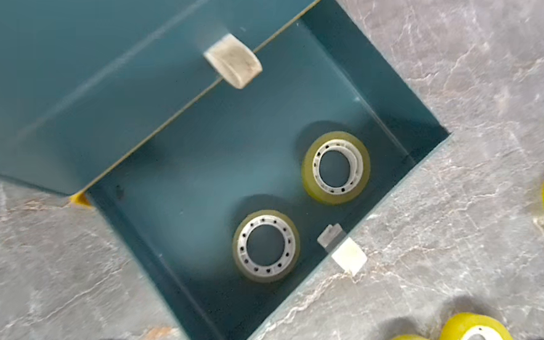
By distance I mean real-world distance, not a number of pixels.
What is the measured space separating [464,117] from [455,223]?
80mm

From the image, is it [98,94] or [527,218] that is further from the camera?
[527,218]

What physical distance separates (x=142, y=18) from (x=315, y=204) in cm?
19.0

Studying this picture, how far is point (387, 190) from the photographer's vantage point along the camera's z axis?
0.26 meters

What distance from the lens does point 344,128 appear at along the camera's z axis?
12.01 inches

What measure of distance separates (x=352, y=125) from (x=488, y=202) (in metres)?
0.12

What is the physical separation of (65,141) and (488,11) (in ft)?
1.11

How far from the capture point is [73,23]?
0.376 feet

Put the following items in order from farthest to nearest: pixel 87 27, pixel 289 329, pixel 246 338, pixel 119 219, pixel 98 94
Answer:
pixel 289 329 → pixel 119 219 → pixel 246 338 → pixel 98 94 → pixel 87 27

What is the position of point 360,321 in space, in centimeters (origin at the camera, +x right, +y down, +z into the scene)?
(6.2, 9.5, 28.7)

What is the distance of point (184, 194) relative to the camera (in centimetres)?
29.1

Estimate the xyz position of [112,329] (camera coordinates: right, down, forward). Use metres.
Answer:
(-0.095, 0.090, 0.278)

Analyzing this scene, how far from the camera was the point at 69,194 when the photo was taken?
7.96 inches

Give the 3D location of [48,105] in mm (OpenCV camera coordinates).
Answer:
(-68, -20, 136)

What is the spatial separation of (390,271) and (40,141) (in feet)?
0.75

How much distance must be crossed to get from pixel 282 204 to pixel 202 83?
11.4 centimetres

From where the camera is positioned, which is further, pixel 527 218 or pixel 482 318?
pixel 527 218

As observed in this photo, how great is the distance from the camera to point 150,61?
0.16m

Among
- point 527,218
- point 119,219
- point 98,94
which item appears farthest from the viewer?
point 527,218

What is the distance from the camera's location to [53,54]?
119mm

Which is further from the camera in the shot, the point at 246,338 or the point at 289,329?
the point at 289,329

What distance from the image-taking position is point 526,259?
299mm

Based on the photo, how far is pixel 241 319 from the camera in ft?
0.92
